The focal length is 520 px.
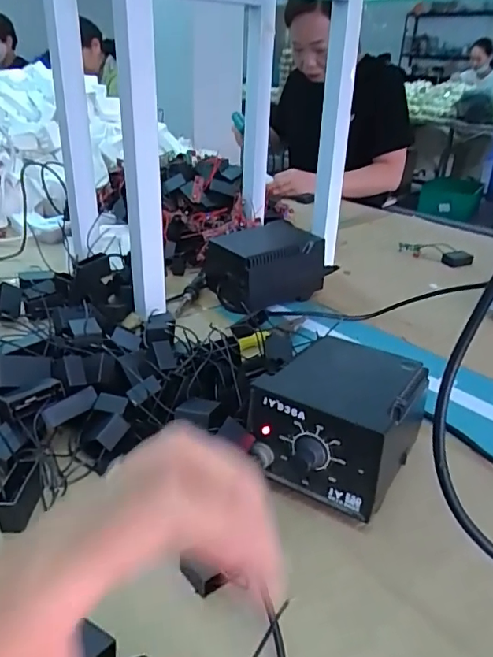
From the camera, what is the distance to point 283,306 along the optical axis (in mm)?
749

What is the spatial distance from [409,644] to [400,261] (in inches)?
29.26

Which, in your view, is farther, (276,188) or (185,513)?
(276,188)

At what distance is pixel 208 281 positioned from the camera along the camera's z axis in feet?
2.66

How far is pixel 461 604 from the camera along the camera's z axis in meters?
0.34

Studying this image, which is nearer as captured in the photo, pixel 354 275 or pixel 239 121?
pixel 354 275

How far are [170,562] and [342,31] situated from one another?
776mm

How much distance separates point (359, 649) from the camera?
0.32m

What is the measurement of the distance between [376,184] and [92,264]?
38.13 inches

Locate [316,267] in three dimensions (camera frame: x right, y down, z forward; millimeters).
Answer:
(103, -91, 777)

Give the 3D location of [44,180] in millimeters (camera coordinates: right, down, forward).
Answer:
(-401, -295, 1040)

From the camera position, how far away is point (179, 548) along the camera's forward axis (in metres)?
0.15

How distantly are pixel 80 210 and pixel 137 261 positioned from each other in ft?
0.70

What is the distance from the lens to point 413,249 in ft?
3.20

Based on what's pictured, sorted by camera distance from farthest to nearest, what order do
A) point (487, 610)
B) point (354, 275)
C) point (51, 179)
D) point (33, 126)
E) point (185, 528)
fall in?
1. point (33, 126)
2. point (51, 179)
3. point (354, 275)
4. point (487, 610)
5. point (185, 528)

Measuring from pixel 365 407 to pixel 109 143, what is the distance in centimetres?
102.9

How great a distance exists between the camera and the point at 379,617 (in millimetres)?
337

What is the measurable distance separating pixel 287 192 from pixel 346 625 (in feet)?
3.73

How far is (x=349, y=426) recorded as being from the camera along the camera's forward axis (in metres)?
0.38

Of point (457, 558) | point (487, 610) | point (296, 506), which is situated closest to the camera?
point (487, 610)

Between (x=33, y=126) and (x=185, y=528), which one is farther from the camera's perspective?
(x=33, y=126)

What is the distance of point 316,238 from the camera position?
0.77 metres

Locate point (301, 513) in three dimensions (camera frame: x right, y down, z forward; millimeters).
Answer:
(44, 148, 421)
